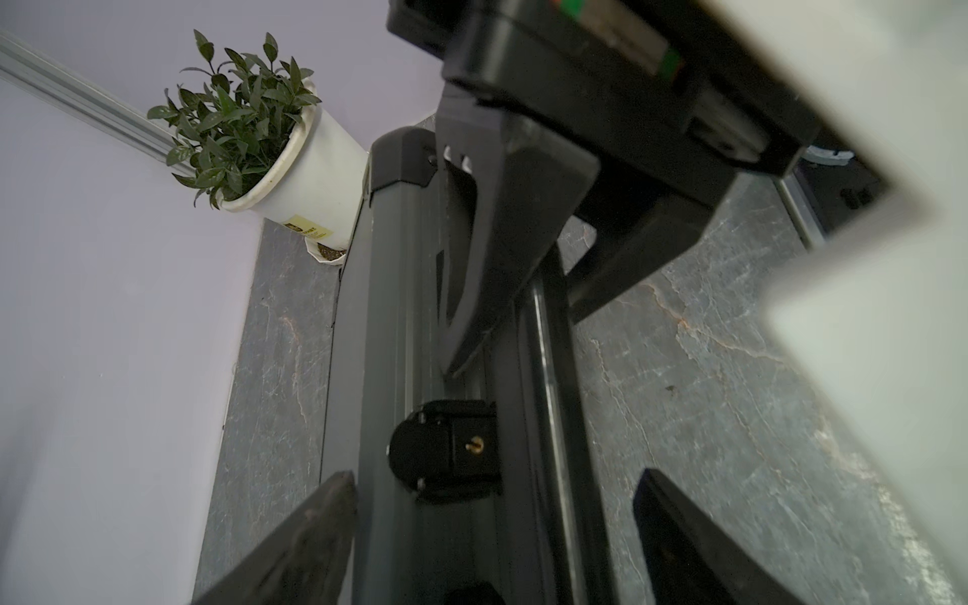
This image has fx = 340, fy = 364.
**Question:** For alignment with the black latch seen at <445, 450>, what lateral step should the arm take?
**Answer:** Left by 1.2 cm

